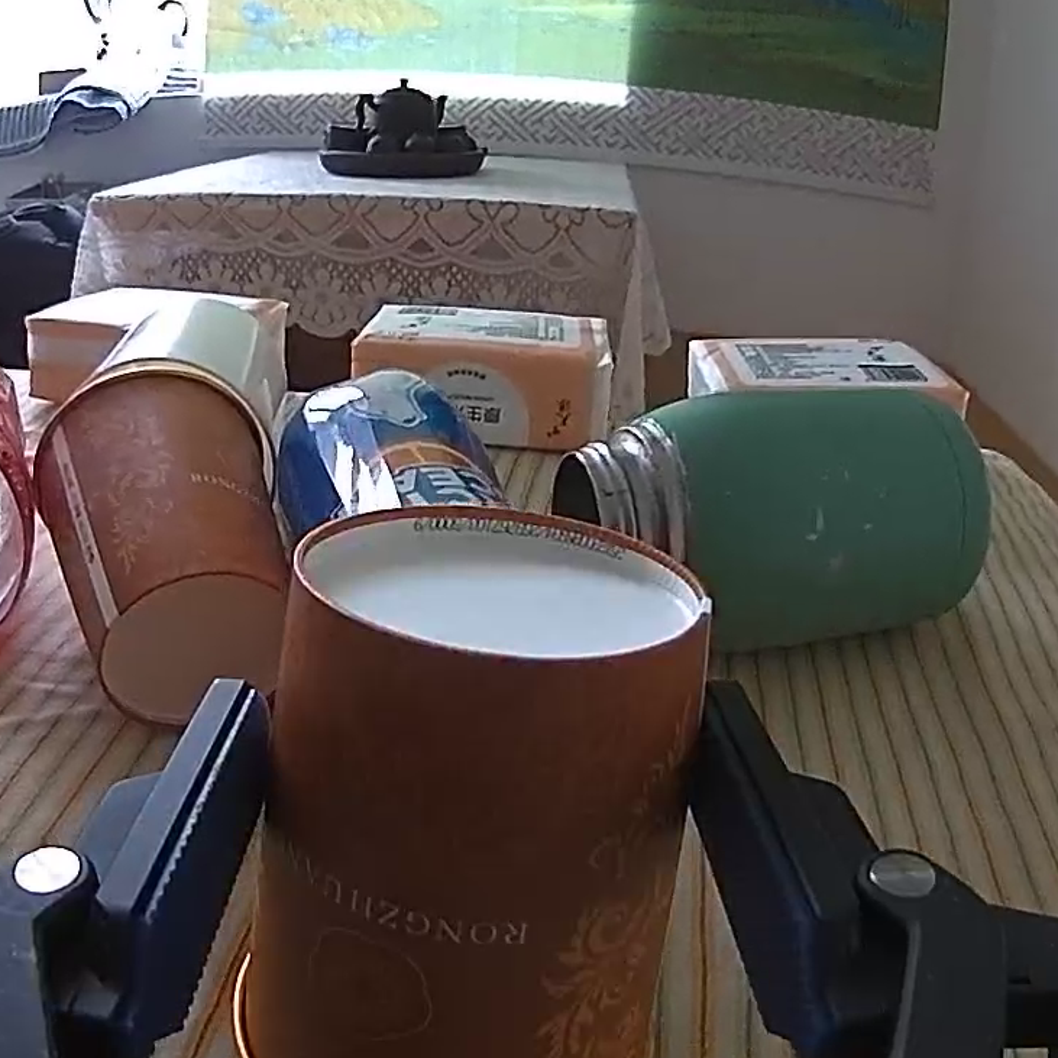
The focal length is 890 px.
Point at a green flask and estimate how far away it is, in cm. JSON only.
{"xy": [817, 520], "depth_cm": 22.1}
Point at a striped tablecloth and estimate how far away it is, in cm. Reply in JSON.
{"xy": [976, 838], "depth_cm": 18.1}
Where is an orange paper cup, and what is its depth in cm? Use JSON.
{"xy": [469, 853], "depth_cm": 8.9}
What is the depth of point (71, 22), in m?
2.153
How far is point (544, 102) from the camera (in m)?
1.590
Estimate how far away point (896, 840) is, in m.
0.182
